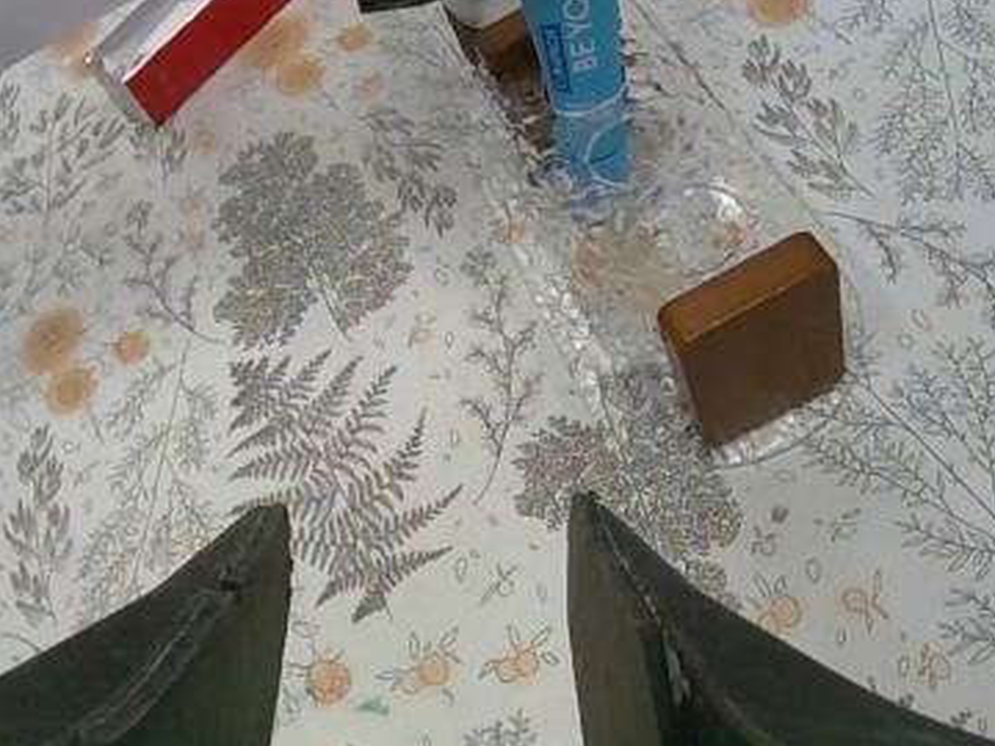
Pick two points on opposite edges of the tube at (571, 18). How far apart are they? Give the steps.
Actual size ≈ 3.3 cm
Endpoints: (528, 20), (616, 17)
Size in the image = √((616 - 528)² + (20 - 17)²) = 88 px
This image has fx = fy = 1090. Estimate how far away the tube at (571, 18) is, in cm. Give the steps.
Depth = focal length × actual size / size in the image = 1090 × 3.3 / 88 = 40.9 cm
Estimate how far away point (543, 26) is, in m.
0.412
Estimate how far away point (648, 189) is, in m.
0.498
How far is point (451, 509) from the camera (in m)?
0.450
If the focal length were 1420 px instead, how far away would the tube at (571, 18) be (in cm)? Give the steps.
Depth = focal length × actual size / size in the image = 1420 × 3.3 / 88 = 53.2 cm
